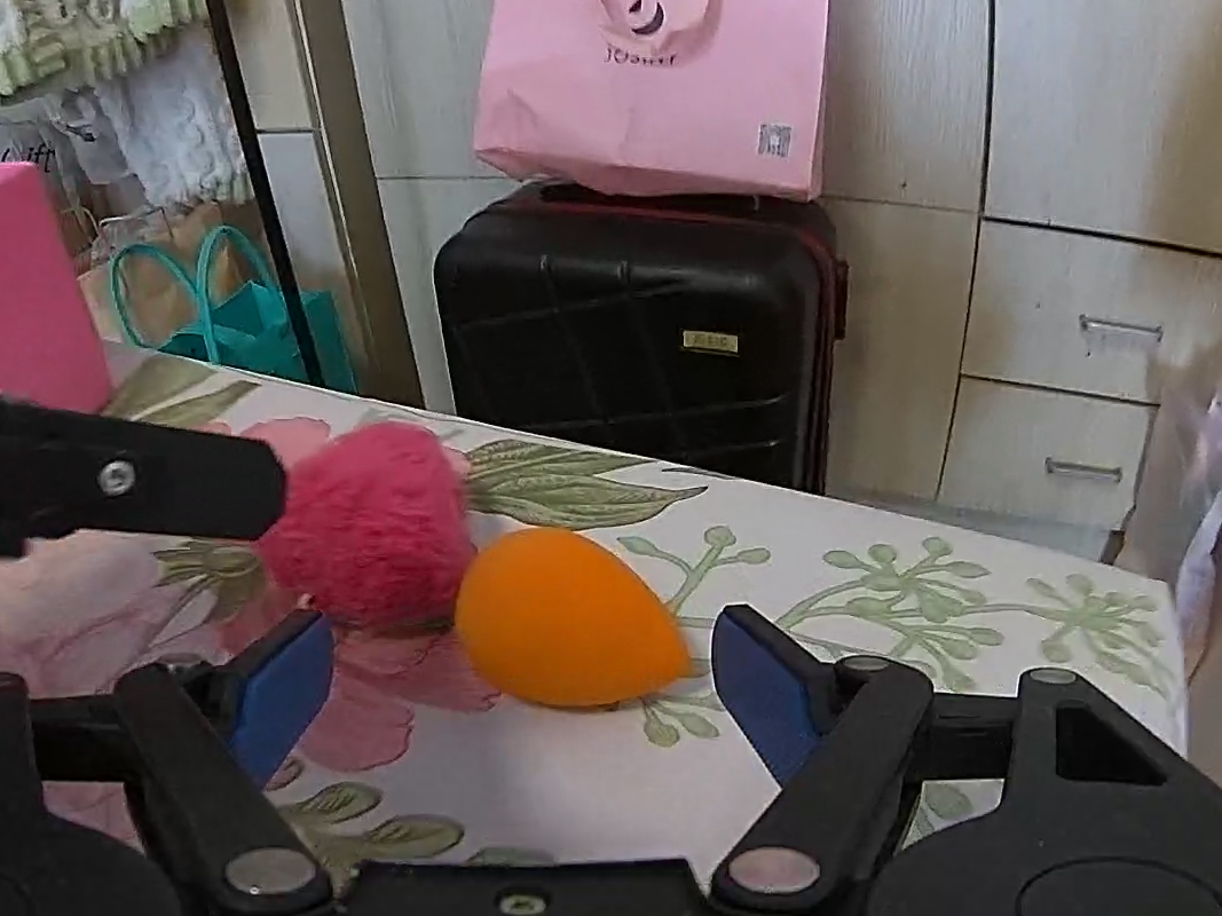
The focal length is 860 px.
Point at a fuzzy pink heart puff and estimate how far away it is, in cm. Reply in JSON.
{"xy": [369, 538], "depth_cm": 20.7}
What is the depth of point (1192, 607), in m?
0.666
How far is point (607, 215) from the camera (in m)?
0.748
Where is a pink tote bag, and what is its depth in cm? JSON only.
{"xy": [655, 41], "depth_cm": 66.7}
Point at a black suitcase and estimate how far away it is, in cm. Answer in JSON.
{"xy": [680, 331], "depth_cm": 69.5}
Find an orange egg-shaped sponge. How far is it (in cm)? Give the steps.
Location: (553, 621)
Edge pixels: (518, 531), (605, 706)
Apparent span = √((605 - 518)² + (706 - 531)²) = 195 px
True span ≈ 4.4 cm
Depth = focal length × true span / apparent span = 860 × 4.4 / 195 = 19.4 cm
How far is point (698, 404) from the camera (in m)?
0.726
